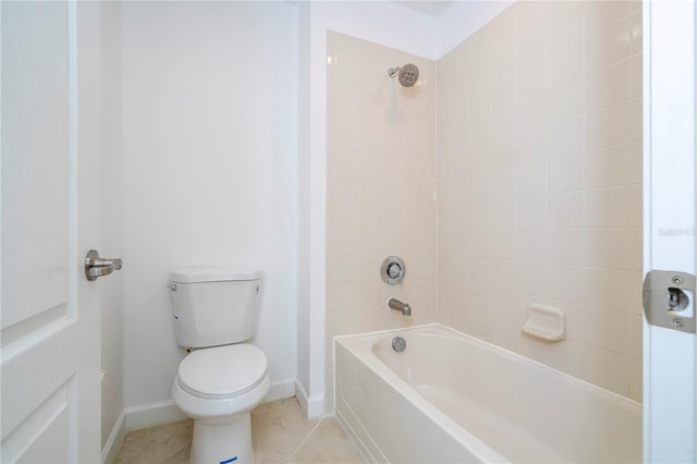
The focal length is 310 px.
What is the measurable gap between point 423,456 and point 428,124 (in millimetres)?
1677

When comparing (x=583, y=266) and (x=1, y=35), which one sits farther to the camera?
(x=583, y=266)

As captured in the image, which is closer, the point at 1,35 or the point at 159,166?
the point at 1,35

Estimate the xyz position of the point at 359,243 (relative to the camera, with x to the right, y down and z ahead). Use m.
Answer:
(0.06, 0.06, 1.71)

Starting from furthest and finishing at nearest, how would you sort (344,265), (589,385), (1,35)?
(344,265) > (589,385) > (1,35)

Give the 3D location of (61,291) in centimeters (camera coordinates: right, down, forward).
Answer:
(-51, 11, 54)

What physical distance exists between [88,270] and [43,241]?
0.17 m

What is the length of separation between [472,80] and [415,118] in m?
0.35

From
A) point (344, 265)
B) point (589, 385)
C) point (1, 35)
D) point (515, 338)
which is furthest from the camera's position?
point (344, 265)

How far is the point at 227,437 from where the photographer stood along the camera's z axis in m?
1.21

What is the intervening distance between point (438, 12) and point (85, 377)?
2319 millimetres

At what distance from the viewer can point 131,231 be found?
59.6 inches

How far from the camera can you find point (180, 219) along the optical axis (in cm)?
159

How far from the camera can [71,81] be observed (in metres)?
0.57

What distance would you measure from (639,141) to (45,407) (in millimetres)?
1631

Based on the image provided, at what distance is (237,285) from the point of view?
5.06ft

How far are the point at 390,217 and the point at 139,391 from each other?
1.59 m

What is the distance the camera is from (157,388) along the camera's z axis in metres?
1.56

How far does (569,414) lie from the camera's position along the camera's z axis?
1.15 meters

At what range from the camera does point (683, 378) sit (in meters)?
0.38

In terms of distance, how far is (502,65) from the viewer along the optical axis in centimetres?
148

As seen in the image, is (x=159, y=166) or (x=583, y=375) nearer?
(x=583, y=375)

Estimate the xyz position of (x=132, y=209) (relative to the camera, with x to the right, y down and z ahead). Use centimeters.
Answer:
(-107, -11, 152)
